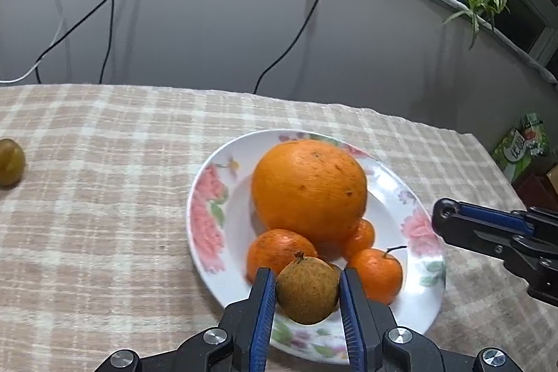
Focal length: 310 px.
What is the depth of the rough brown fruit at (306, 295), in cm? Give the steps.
Physical size ~ 2.8 cm
Edges: (302, 324), (312, 256)
Apparent size = sqrt((312 - 302)**2 + (324 - 256)**2) = 69 px
Depth = focal length * physical size / apparent size = 310 * 2.8 / 69 = 12.6 cm
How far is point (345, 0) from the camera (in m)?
0.411
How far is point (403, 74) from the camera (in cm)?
55.0
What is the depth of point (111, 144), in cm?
21.6
